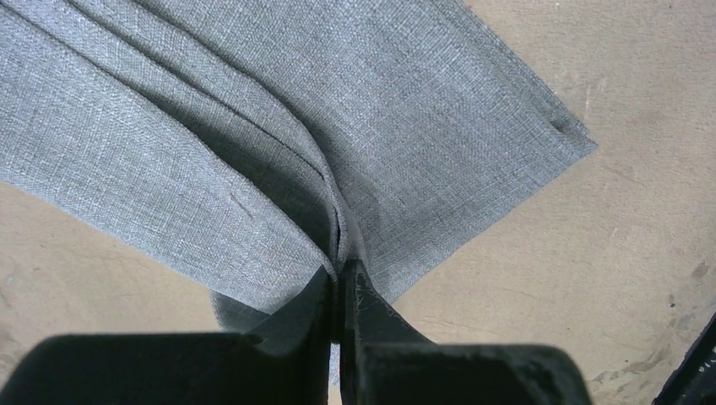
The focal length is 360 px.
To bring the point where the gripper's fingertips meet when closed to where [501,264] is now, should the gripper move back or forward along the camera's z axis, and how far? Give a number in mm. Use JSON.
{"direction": "forward", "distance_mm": 24}

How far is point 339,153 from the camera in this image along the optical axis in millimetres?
140

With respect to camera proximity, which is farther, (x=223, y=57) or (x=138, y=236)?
(x=138, y=236)

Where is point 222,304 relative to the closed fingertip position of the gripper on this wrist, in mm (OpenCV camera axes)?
(-56, 19, 15)

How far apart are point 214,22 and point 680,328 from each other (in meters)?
0.258

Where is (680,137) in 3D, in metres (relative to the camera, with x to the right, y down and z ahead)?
(0.118, -0.025, 0.134)

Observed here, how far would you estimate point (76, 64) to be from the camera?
0.418 ft

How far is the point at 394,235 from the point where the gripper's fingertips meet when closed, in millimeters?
25

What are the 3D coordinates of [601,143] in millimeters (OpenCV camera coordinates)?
(91, -24, 137)

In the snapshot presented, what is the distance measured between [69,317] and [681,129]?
1.056ft

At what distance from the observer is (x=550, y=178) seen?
0.141 m

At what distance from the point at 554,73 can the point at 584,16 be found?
0.018 m

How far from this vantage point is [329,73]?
0.413ft

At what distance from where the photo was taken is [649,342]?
19.4 centimetres

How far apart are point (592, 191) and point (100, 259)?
23.9cm

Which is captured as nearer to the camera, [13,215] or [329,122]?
[329,122]

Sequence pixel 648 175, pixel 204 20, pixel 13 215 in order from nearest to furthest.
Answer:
pixel 204 20, pixel 648 175, pixel 13 215

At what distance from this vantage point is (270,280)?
15.2cm

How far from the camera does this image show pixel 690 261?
16.4cm

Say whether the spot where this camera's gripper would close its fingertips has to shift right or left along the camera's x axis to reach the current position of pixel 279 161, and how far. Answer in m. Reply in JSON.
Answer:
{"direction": "left", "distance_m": 0.024}

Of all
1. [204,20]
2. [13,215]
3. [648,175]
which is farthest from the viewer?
[13,215]

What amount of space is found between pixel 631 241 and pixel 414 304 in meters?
0.104

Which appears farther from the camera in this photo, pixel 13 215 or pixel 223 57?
pixel 13 215

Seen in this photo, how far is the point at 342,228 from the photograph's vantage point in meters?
0.143

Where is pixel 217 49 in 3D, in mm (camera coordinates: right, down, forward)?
(-50, -54, 124)

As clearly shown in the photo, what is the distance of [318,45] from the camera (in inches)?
4.79

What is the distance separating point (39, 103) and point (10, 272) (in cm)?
12.4
